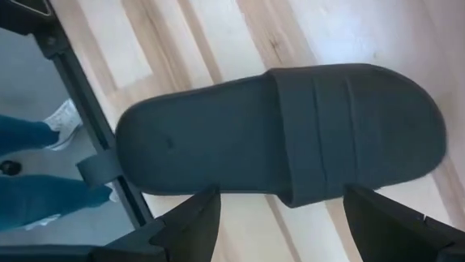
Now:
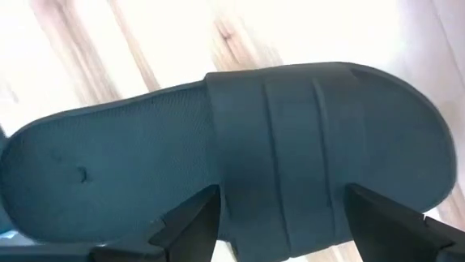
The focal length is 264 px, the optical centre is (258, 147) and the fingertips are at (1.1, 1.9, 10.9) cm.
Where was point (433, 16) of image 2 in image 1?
[427, 18]
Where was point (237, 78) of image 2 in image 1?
[294, 74]
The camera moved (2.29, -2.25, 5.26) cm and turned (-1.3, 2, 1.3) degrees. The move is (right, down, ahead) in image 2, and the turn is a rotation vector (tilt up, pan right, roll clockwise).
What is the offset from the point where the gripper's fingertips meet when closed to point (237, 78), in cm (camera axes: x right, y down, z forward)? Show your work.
In image 1: (294, 74)
Lens distortion: small
Without the rotation = (294, 74) rotated by (1.3, -2, -1.3) degrees = (283, 67)
Parallax in x = 283 - 237 = 46 px
Pixels from centre = 283 - 258 = 25 px
Depth = (focal length × move right - pixels from centre × move ahead) / parallax = (264 × 2.29 - 25 × 5.26) / 46 = (604.56 - 131.5) / 46 = 473.06 / 46 = 10.3 cm
Right of the camera = (x - centre x) × depth / focal length = (237 - 258) × 10.3 / 264 = -0.8 cm
Down from the camera = (y - centre y) × depth / focal length = (78 - 147) × 10.3 / 264 = -2.7 cm
Offset = (right, down, depth) - fingertips = (-0.8, -2.7, 10.3) - (1.1, 1.9, 10.9) = (-1.9, -4.6, -0.6) cm
Between the fingers? no
